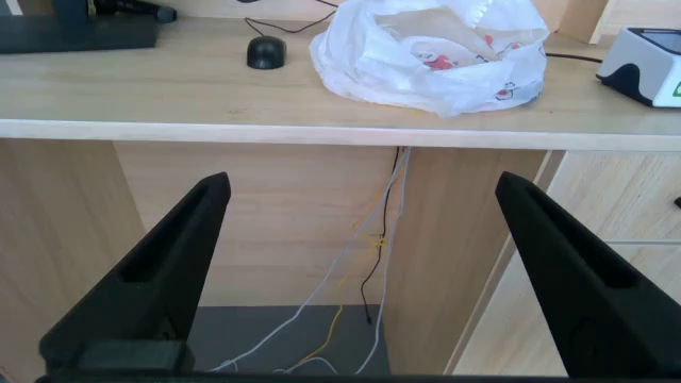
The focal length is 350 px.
Distance, pixel column 315, row 344 to pixel column 63, row 204 in cm? -> approximately 77.9cm
Is pixel column 330, row 363 nearer the camera than pixel column 11, row 178, or is it the reverse? -> pixel column 11, row 178
need distance pixel column 14, row 28 to pixel column 105, row 106
Answer in cm. -> approximately 33.6cm
